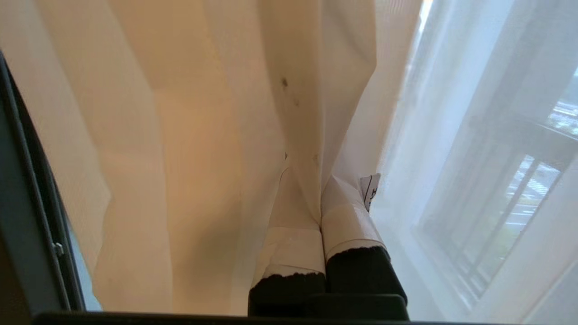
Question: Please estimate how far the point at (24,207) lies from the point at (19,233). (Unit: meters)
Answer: 0.034 meters

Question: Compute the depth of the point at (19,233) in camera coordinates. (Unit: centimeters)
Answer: 38.9 centimeters

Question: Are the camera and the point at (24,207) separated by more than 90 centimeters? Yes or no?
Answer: no

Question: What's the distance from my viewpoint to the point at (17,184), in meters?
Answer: 0.376 meters

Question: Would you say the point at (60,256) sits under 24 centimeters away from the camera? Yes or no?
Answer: no

